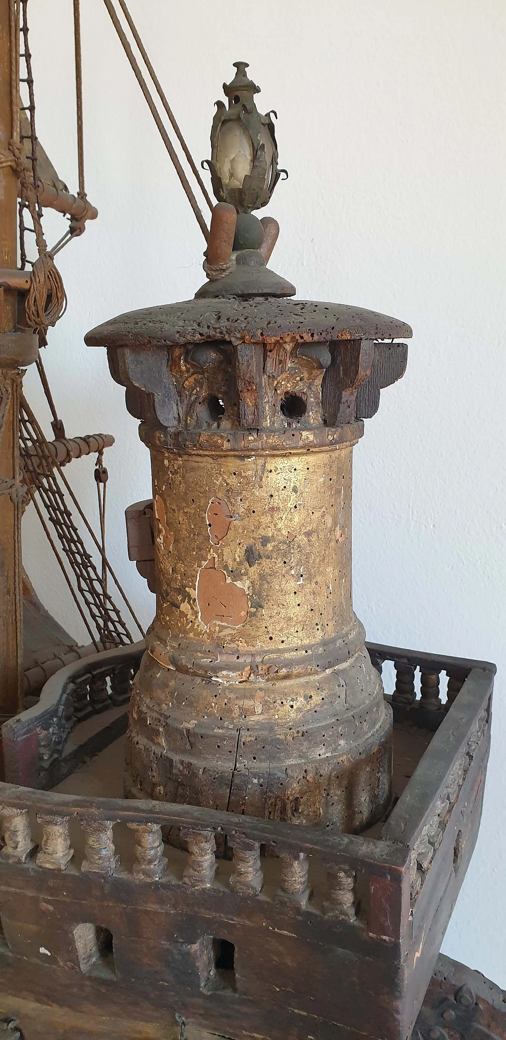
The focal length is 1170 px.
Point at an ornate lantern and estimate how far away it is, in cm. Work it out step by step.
Position in the image: (242, 148)
Edge pixels: (238, 61), (247, 212)
Size in the image = √((247 - 238)² + (212 - 61)²) = 151 px
Physical size ≈ 9.8 cm
Depth = focal length × physical size / size in the image = 1170 × 9.8 / 151 = 75.9 cm
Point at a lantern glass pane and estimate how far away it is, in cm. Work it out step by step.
Position in the image: (233, 154)
Edge pixels: (233, 187), (234, 120)
Size in the image = √((234 - 233)² + (187 - 120)²) = 67 px
Physical size ≈ 4.4 cm
Depth = focal length × physical size / size in the image = 1170 × 4.4 / 67 = 76.8 cm
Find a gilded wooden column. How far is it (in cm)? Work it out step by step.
Position in the image: (257, 550)
Edge pixels: (245, 255), (270, 817)
Size in the image = √((270 - 245)² + (817 - 255)²) = 563 px
Physical size ≈ 36.0 cm
Depth = focal length × physical size / size in the image = 1170 × 36.0 / 563 = 74.8 cm
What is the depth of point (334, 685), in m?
0.768
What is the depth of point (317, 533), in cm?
75.3
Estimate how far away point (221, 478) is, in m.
0.737
